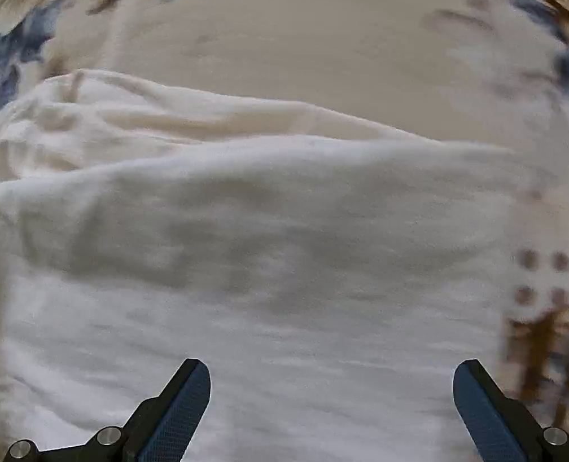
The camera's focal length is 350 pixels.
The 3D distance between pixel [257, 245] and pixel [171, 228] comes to 3.6 cm.
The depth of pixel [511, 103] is 13.1 cm.
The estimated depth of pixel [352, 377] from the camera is 13.0 cm.
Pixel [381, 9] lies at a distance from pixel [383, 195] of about 9.2 cm.
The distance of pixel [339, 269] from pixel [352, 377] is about 4.5 cm.
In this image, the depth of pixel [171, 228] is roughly 13.6 cm.
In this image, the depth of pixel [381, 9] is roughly 13.6 cm.
